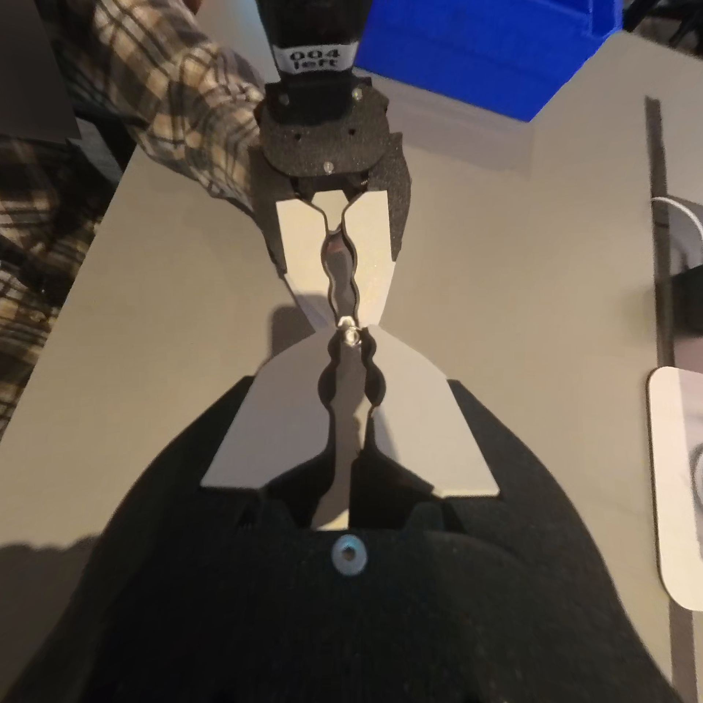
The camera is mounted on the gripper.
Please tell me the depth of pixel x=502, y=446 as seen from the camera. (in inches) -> Around 2.9 inches.
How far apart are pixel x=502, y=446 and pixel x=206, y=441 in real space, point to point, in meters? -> Around 0.074 meters.
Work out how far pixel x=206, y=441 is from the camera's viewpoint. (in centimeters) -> Around 7.3 centimeters.
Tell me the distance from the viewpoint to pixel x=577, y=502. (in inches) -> Around 10.9 inches.
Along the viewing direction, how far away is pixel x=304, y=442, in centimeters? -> Around 7.3 centimeters.
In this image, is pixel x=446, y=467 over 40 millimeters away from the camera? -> Yes.
